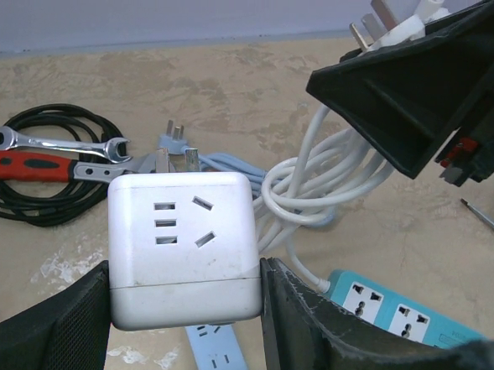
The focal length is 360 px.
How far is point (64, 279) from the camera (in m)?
0.390
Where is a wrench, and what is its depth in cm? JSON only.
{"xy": [14, 140], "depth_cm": 43.4}
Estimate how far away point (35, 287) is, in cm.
38.4
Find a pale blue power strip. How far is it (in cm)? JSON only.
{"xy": [222, 367], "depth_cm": 33.5}
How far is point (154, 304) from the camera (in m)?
0.121
